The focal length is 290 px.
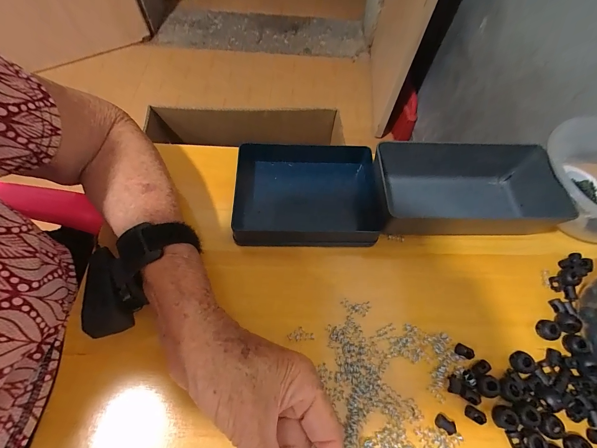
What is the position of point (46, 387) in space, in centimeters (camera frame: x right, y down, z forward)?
(-19.5, 12.7, 22.2)

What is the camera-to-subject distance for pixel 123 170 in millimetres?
235

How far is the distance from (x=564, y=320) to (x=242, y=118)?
0.644 metres

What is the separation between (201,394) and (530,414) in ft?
0.840

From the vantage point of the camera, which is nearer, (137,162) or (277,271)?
(137,162)

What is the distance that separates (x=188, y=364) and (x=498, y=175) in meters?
0.376

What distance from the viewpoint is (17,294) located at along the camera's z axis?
0.667ft

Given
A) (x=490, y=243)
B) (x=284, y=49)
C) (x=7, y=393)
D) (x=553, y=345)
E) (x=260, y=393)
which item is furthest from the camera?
(x=284, y=49)

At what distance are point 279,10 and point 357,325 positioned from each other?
157.7 centimetres

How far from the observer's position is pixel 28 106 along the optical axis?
0.194 m

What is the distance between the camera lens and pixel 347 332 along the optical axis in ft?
0.844

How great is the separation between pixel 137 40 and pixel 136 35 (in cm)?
2.7

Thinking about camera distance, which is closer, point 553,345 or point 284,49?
point 553,345

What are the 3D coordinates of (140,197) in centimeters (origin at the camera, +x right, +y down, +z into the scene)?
(-12.7, -2.1, 23.0)

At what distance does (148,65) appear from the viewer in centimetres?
113.5

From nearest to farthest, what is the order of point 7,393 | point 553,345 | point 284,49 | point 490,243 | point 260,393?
point 260,393
point 7,393
point 553,345
point 490,243
point 284,49

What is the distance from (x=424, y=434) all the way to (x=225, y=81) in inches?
49.98

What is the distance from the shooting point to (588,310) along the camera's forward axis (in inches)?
10.60

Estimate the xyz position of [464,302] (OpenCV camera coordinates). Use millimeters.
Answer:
(161, 76, 278)

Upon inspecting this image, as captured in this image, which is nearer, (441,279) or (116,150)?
(116,150)

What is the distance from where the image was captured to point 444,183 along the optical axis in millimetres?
340

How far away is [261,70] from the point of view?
1195mm

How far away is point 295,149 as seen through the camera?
320mm
